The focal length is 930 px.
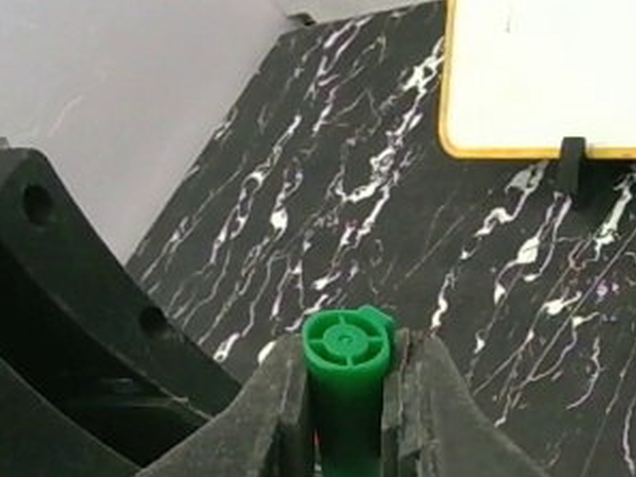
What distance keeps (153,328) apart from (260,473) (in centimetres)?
9.8

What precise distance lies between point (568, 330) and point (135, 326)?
328 mm

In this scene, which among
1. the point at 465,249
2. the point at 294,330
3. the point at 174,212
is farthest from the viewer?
the point at 174,212

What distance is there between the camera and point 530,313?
48.5cm

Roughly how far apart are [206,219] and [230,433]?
693 mm

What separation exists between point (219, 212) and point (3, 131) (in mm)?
191

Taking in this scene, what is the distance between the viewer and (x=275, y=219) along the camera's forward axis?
2.348 feet

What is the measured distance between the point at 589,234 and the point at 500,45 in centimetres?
12.8

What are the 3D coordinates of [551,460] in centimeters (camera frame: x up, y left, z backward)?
(-10.3, -10.8, -41.9)

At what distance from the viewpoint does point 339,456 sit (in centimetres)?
13.3

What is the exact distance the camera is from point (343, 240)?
0.64m

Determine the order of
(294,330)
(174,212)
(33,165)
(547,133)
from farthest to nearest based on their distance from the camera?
(174,212)
(294,330)
(547,133)
(33,165)

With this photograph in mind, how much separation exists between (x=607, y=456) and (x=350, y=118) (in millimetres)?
400

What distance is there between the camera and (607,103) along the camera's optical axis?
48.3 centimetres

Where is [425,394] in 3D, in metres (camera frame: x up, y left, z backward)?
(-0.019, -0.013, -0.110)

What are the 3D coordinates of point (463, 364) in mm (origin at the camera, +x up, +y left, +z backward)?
(-68, -79, -493)

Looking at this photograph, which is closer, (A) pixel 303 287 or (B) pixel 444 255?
(B) pixel 444 255

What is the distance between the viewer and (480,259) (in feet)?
1.76

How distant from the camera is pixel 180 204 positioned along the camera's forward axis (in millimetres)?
833

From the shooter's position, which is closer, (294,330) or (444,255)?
(444,255)

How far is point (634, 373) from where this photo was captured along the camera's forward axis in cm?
42.0

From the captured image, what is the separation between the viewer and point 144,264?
805 mm

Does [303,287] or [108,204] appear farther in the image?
[108,204]
